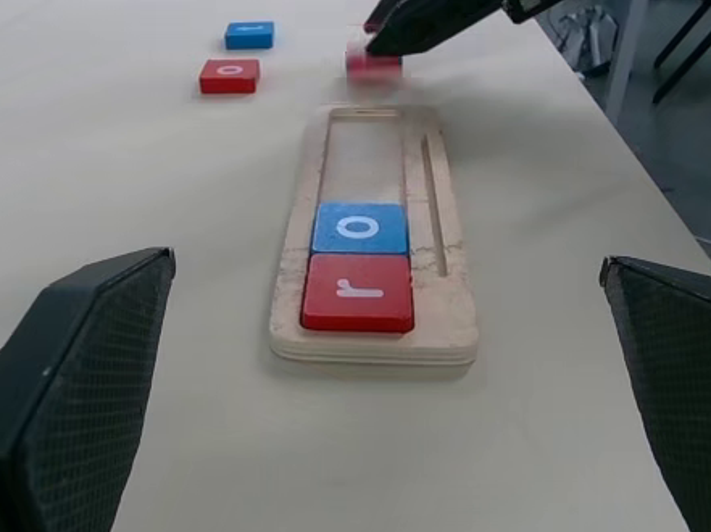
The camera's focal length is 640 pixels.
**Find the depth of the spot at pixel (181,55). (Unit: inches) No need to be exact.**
15 inches

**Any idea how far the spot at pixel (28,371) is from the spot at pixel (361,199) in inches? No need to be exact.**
7 inches

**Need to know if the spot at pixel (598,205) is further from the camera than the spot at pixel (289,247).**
Yes

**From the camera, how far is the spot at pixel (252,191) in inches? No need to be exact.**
10 inches

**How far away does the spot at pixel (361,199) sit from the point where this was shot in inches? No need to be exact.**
9 inches

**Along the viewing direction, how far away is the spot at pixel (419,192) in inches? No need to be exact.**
9 inches

